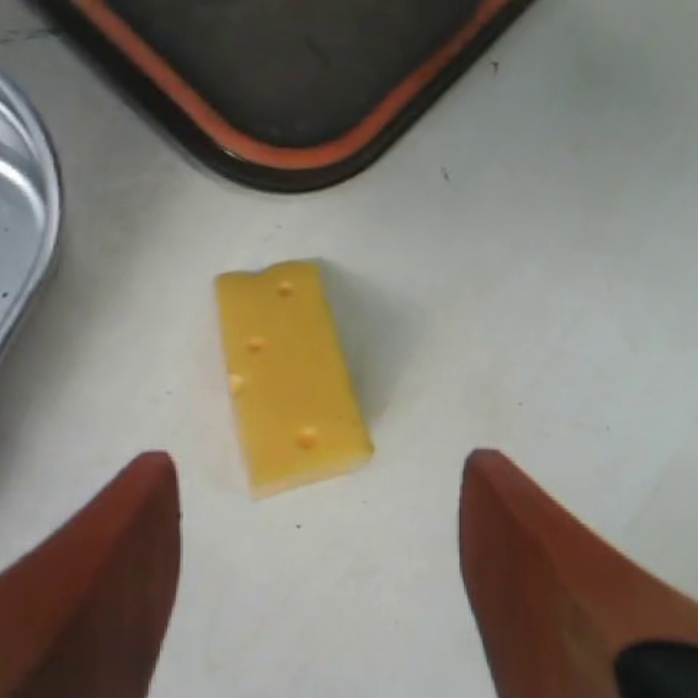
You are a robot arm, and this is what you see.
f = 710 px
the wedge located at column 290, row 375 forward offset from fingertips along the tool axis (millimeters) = 73
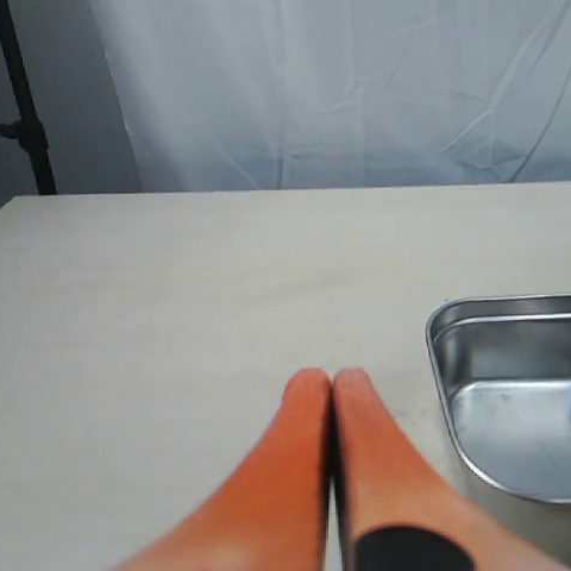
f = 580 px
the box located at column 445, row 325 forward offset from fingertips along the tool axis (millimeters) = 232
